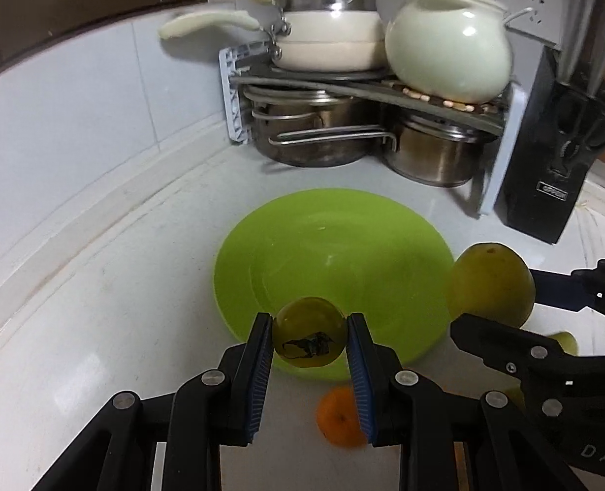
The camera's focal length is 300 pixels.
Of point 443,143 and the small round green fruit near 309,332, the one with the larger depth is point 443,143.
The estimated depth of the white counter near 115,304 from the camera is 10.2in.
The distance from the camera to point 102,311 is 9.9in.
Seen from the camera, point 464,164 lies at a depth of 13.8in.
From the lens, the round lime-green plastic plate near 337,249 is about 11.7in away.
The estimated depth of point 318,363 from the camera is 4.3in.
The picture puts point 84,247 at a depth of 12.5in.
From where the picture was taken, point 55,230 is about 11.0in away.
